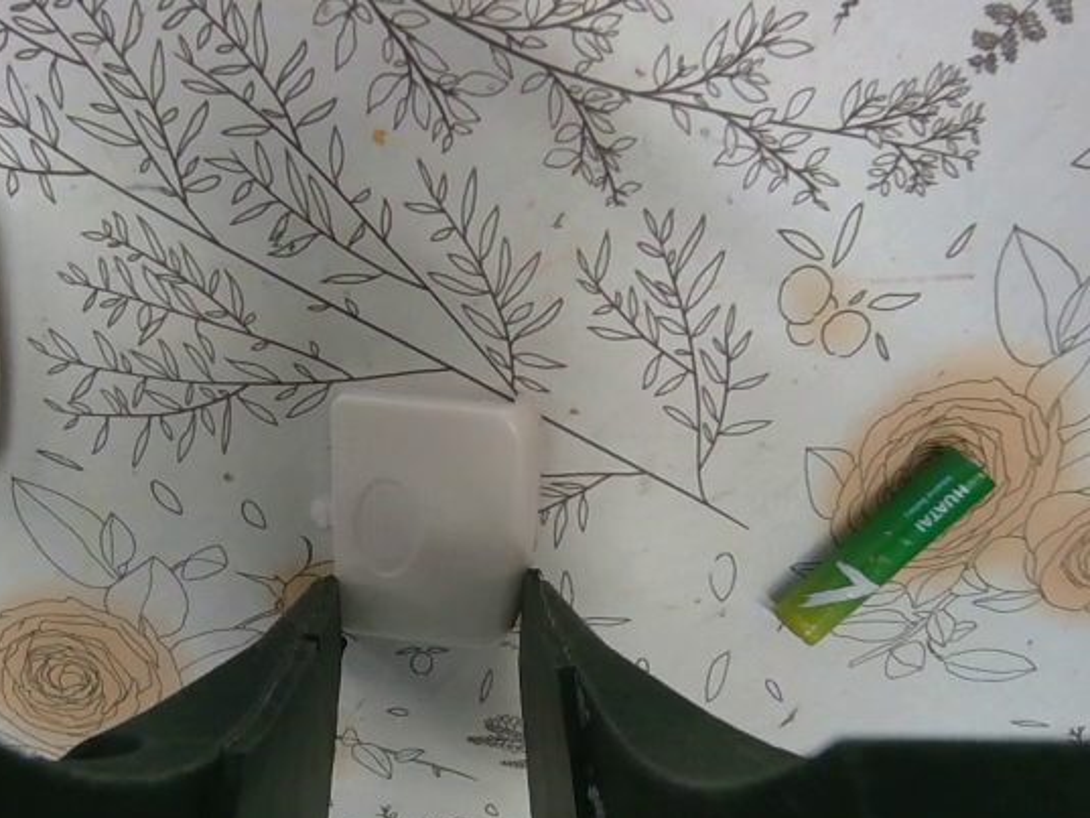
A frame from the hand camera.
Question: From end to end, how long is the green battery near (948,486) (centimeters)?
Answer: 4.2 centimeters.

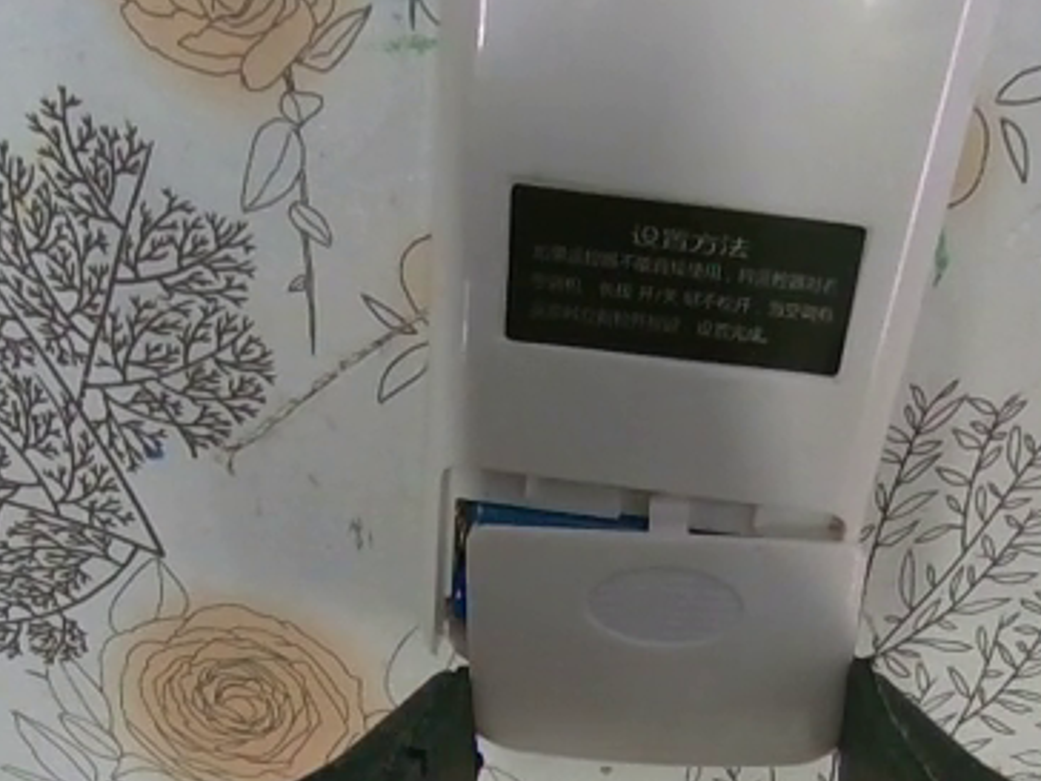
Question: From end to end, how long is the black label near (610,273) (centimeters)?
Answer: 3.6 centimeters.

